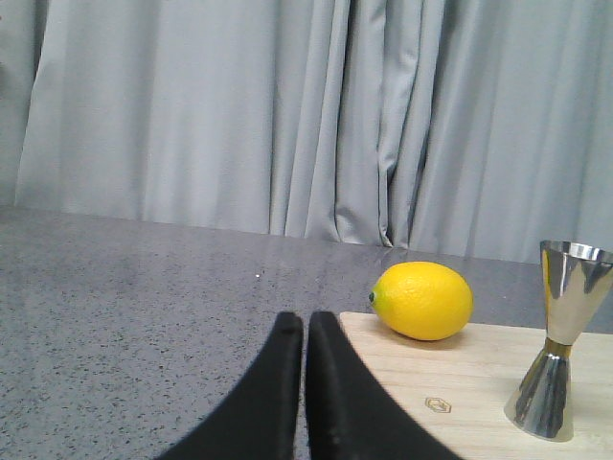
- Estimate the distance that separates the lemon located at x=421, y=300 and the jigger located at x=562, y=340. Use a full sentence.
- The vector from the lemon located at x=421, y=300 to the jigger located at x=562, y=340 has a length of 10.5 cm.
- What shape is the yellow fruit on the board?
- It is a rounded oval.
- Pick the nearer of the lemon located at x=421, y=300 and the jigger located at x=562, y=340. Use a full sentence.
- Of the lemon located at x=421, y=300 and the jigger located at x=562, y=340, the lower depth value goes to the jigger.
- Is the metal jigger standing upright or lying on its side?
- Standing upright
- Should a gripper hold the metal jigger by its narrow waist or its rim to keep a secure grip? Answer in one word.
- Waist
- Width of the lemon located at x=421, y=300 greater than 5 cm? Reply YES or NO.
- YES
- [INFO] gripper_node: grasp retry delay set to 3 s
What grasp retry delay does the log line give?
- 3 s
